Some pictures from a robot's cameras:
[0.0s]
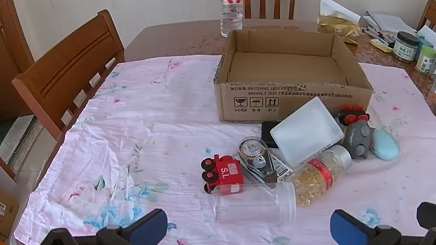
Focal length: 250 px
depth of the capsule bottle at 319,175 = 0.29 meters
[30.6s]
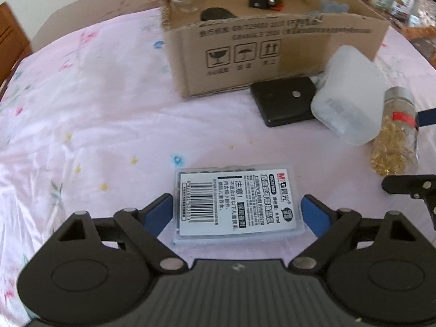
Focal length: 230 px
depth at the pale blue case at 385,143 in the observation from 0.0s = 0.35 meters
